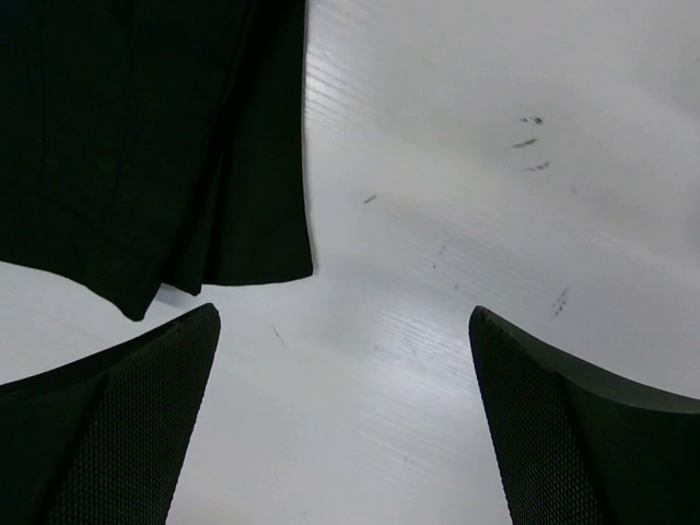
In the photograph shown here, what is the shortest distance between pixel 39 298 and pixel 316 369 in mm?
174

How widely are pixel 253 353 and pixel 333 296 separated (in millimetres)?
63

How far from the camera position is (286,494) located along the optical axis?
11.60 inches

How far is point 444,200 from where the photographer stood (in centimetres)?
22.0

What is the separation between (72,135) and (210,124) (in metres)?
0.07

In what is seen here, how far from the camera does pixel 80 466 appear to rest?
0.08 metres

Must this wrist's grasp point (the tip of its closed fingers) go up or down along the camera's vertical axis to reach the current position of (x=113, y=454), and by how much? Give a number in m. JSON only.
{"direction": "down", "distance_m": 0.020}

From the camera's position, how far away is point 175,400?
11.4cm

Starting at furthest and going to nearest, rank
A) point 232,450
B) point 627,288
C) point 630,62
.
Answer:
point 232,450 > point 627,288 > point 630,62

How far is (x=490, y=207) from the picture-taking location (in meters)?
0.22

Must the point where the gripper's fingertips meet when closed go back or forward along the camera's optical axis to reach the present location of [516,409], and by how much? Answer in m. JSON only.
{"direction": "back", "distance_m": 0.046}

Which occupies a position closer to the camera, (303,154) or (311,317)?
(303,154)

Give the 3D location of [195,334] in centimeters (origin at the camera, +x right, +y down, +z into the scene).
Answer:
(-4.9, 2.2, 12.6)

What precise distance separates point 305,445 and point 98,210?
0.19 metres

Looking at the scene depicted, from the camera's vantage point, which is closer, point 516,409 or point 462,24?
point 516,409

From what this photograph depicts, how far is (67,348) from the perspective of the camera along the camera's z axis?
26.9cm

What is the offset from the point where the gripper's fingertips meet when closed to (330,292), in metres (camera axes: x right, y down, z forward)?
(-0.010, -0.001, 0.093)

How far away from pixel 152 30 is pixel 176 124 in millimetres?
42

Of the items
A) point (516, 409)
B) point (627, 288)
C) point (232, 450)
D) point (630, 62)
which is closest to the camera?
point (516, 409)

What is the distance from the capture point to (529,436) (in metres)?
0.10

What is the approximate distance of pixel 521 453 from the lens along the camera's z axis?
0.10 metres

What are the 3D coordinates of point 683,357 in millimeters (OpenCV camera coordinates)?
(180, 54, 237)

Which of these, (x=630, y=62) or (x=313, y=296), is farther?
(x=313, y=296)

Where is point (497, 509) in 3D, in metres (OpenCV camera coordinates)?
(0.092, 0.167, 0.283)

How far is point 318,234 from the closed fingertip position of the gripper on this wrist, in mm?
90

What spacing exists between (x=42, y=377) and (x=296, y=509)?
0.26 metres

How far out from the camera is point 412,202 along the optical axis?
221 millimetres
